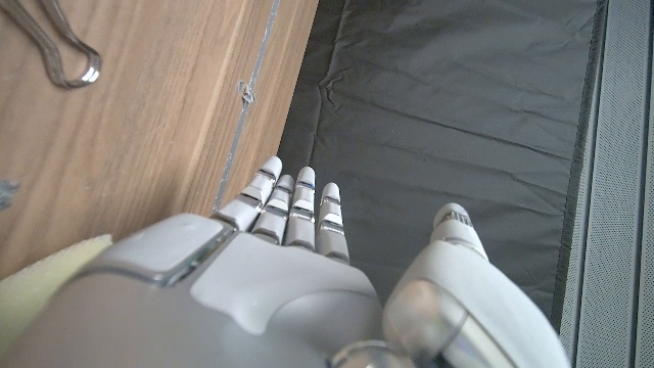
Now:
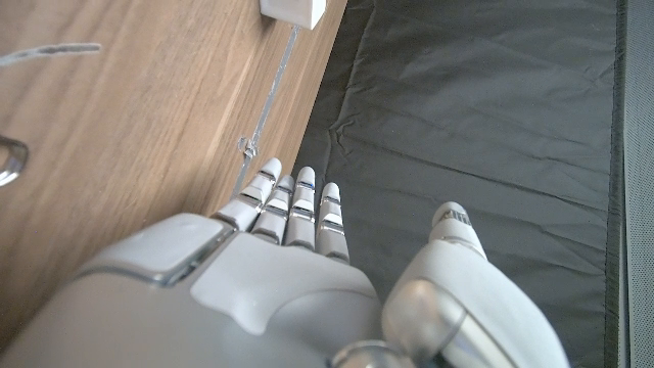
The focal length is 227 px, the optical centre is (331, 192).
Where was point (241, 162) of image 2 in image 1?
[241, 106]
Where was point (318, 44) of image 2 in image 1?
out of view
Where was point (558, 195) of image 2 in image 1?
[530, 146]
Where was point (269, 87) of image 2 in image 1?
[262, 33]
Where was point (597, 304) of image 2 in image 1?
[554, 239]
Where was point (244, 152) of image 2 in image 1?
[243, 97]
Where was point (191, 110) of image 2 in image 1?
[201, 46]
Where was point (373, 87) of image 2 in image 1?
[361, 41]
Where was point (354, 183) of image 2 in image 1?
[344, 137]
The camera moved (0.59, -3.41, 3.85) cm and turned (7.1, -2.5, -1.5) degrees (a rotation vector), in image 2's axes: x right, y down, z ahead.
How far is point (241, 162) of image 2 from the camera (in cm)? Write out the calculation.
In image 1: (241, 106)
Lens distortion: small, but non-square pixels can throw off triangulation
Depth by eye ≈ 26.9 cm
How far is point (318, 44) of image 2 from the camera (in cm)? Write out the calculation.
In image 1: out of view, so can't triangulate
Depth by eye ≈ 46.6 cm
